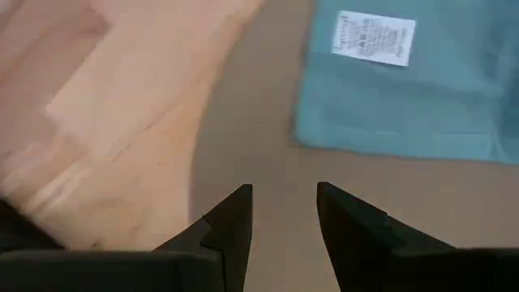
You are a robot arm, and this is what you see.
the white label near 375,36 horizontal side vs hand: Right.
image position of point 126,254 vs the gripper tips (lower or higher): Lower.
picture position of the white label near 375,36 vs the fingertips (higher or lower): Higher.
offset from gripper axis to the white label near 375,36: 53 mm to the right and 64 mm up.
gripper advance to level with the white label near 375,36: 63 mm.
